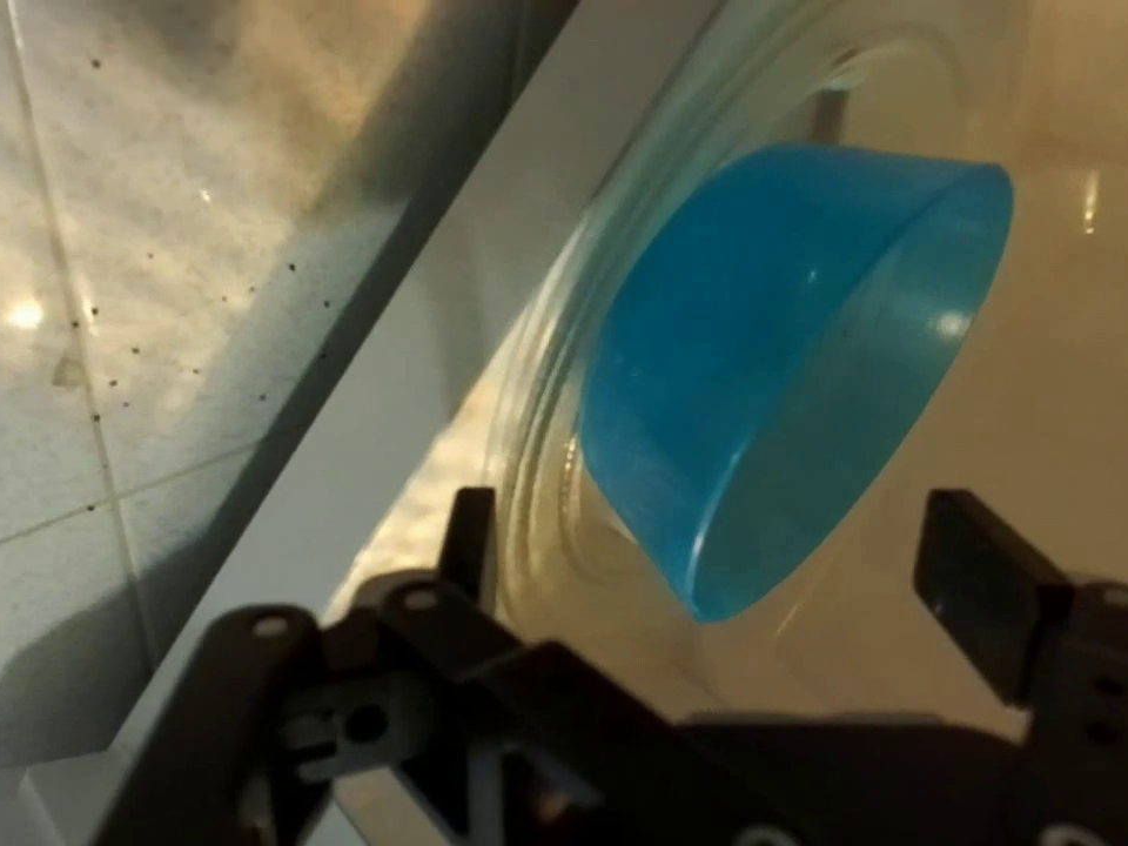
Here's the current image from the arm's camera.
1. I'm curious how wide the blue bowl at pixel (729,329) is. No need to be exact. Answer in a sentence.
To grasp the blue bowl at pixel (729,329), the gripper must open about 9 centimetres.
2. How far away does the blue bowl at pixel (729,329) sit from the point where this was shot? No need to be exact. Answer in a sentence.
The camera's distance to the blue bowl at pixel (729,329) comes out to 16 centimetres.
